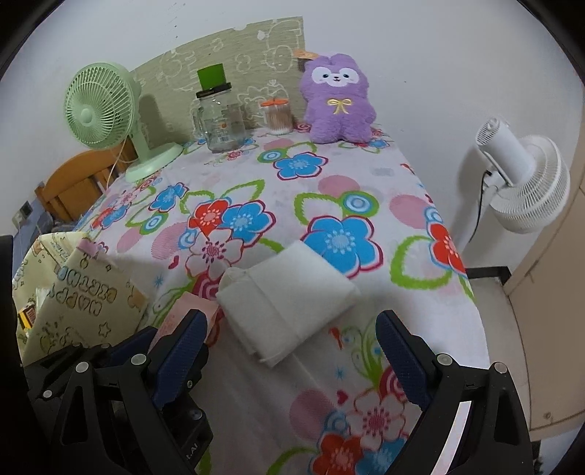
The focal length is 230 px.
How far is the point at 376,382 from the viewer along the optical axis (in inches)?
4.90

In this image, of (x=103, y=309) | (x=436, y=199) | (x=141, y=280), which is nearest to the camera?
(x=103, y=309)

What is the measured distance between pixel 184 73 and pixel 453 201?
87.4cm

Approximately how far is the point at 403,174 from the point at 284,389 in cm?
30.6

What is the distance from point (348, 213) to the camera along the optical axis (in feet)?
0.79

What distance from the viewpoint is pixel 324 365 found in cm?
13.9

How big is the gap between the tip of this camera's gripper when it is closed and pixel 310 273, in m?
0.04

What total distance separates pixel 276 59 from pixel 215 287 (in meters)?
0.50

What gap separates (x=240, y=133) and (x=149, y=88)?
352 mm

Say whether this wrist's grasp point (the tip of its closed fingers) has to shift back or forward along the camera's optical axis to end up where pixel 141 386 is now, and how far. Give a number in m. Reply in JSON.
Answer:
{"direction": "back", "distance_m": 0.077}

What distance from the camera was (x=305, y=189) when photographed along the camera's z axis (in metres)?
0.28

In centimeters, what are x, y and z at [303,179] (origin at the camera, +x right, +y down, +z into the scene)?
(1.7, -9.6, 29.7)

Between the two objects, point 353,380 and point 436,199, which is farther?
point 436,199

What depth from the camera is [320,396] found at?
0.409ft

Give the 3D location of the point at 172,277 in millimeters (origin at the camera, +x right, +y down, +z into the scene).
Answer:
(-122, 28, 211)

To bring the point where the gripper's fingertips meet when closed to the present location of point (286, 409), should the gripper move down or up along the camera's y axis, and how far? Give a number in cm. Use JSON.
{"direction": "down", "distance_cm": 6.8}

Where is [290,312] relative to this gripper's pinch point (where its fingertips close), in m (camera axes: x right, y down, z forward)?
(-0.001, 0.005, 0.016)

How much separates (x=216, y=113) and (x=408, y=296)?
0.43m

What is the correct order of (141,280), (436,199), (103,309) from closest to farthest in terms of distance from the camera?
1. (103,309)
2. (141,280)
3. (436,199)

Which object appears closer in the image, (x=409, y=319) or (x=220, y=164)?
(x=409, y=319)

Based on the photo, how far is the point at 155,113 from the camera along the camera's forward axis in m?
0.46

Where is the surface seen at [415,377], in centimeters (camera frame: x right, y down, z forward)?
(4.8, 4.8, 6.6)

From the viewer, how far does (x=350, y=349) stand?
14.4 centimetres

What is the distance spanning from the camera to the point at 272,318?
0.14 metres

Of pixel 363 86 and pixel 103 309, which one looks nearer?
pixel 103 309

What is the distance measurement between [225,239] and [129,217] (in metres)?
0.22

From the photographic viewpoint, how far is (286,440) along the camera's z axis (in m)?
0.11
